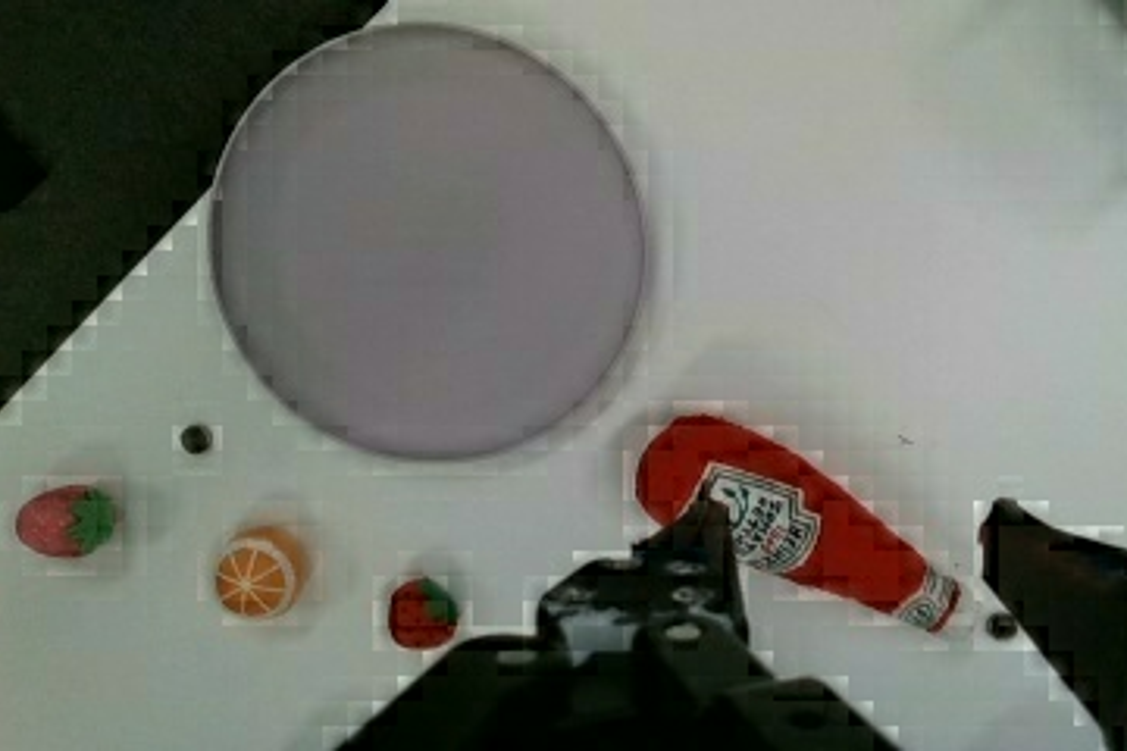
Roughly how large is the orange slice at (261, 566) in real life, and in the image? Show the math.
True span ≈ 4.8 cm
Edge pixels: (261, 530), (261, 618)
Apparent span = 618 - 530 = 88 px
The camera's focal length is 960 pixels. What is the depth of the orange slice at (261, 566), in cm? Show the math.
Distance from the camera = focal length * true span / apparent span = 960 * 4.8 / 88 = 52.4 cm
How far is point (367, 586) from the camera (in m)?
0.550
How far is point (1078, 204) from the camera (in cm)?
56.5
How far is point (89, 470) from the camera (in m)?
0.545
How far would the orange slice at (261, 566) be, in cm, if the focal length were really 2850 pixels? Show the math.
Distance from the camera = focal length * true span / apparent span = 2850 * 4.8 / 88 = 155.5 cm
